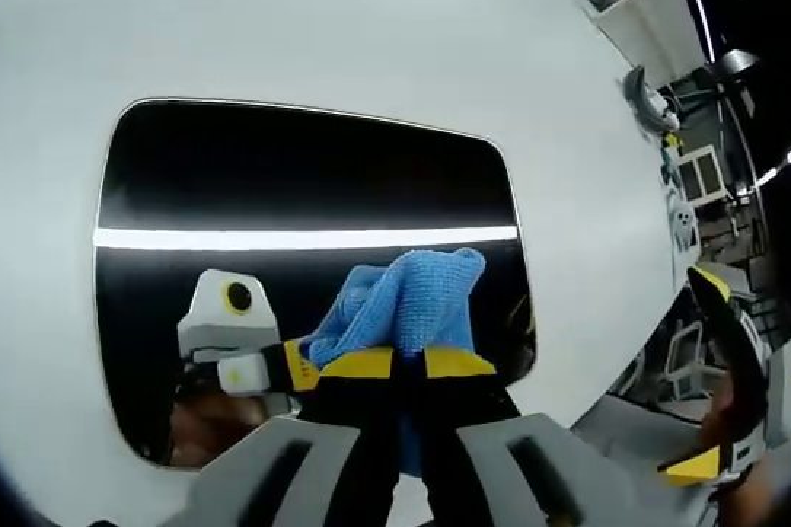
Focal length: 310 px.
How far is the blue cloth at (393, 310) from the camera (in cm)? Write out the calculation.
Physical span ≈ 3.4 cm
Edges: (388, 266), (398, 352)
Apparent span = sqrt((398 - 388)^2 + (352 - 266)^2) = 87 px
Depth = focal length * physical span / apparent span = 310 * 3.4 / 87 = 12.1 cm
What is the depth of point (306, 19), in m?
0.16
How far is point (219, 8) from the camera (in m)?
0.13
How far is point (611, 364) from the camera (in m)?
0.24
